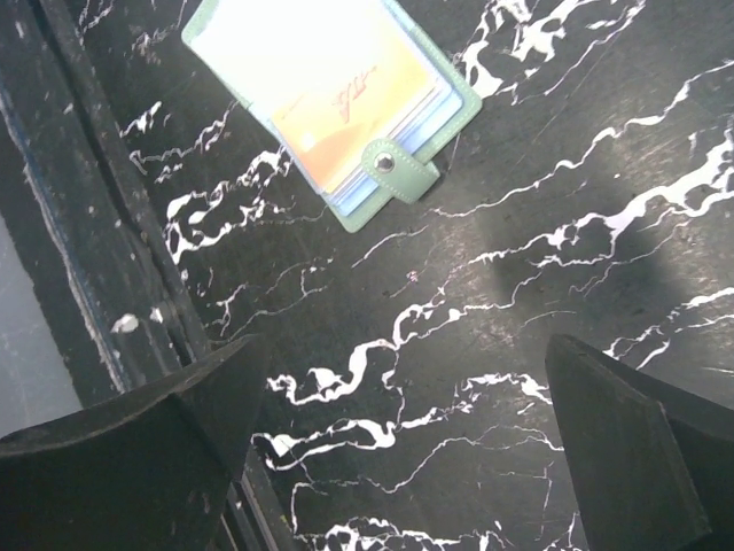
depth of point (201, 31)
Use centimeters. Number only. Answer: 30
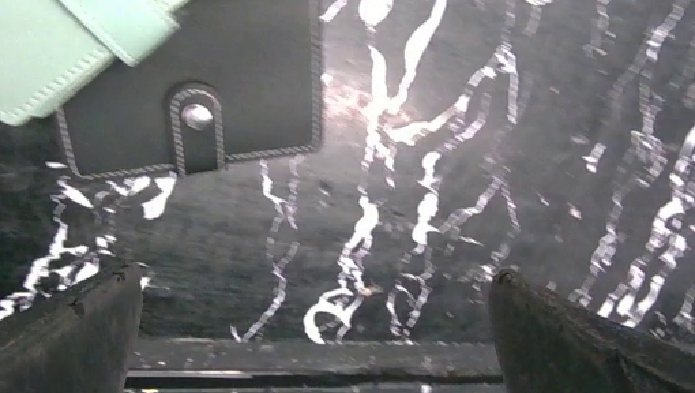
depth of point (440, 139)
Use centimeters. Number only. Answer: 30
